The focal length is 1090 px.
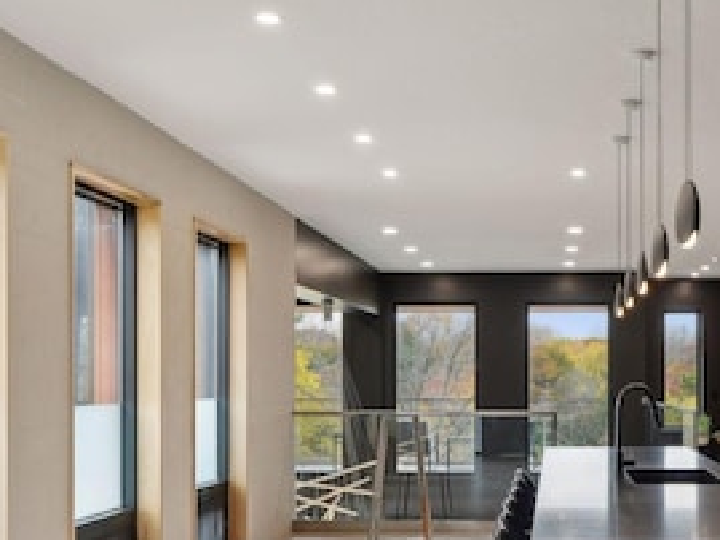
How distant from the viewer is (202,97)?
5.64 meters

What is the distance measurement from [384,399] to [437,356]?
35.6 inches

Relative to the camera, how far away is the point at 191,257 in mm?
6959

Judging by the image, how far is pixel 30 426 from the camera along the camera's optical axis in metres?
4.90

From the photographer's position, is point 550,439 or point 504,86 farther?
point 550,439

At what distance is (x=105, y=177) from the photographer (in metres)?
5.76

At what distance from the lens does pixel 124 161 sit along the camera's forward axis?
599 cm

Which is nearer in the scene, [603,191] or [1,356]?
[1,356]

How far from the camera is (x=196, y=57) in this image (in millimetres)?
4959

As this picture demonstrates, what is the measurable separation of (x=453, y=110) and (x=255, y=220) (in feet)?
9.71

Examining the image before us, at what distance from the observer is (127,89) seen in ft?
18.3

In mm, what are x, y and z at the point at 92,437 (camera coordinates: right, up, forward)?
(-1385, -891, 5968)

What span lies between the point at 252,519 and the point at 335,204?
100 inches

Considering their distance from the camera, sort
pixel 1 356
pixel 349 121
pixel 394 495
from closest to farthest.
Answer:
pixel 1 356 < pixel 349 121 < pixel 394 495

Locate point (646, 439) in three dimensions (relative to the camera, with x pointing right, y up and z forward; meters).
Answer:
(3.64, -2.16, 13.45)

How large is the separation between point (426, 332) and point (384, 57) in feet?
31.9

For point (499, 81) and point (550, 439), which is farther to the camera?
point (550, 439)

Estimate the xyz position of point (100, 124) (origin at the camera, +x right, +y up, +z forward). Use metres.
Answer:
(-1.24, 0.70, 5.68)

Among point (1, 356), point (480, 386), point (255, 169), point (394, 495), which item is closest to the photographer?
point (1, 356)

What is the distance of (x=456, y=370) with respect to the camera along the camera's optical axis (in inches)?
559

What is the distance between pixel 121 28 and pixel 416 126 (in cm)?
192

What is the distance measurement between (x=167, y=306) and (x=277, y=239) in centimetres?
250

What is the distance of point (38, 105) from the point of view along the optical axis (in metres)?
5.07
